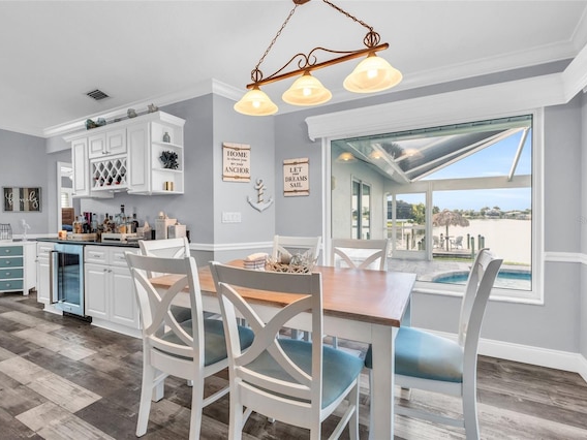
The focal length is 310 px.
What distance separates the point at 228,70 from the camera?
9.77 feet

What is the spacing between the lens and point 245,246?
11.5 feet

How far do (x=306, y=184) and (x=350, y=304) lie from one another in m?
2.43

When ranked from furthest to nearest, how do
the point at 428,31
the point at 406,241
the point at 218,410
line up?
the point at 406,241
the point at 428,31
the point at 218,410

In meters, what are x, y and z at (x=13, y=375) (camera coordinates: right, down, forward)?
(-2.11, 1.18, 2.27)

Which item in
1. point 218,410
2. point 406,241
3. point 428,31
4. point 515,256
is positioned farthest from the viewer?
point 406,241

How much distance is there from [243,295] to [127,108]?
135 inches

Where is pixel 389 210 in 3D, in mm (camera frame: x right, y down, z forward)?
(1052, -107, 3460)

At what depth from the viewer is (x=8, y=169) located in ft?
15.6

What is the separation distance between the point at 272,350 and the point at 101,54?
2.87 metres

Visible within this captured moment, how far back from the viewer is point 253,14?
2.13m

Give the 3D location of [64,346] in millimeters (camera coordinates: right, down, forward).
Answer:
(-2115, 1170, 2794)

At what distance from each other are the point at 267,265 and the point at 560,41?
112 inches

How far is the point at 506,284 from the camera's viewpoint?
283 cm

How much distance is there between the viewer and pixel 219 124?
10.8ft

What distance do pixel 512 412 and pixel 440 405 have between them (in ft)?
1.32

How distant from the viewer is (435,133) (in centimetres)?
313

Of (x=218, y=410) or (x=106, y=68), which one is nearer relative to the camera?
(x=218, y=410)

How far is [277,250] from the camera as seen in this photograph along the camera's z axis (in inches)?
103

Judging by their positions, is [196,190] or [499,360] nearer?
[499,360]

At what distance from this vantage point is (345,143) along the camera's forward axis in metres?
3.59

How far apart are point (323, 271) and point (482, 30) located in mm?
2135

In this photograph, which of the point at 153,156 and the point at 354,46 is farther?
the point at 153,156
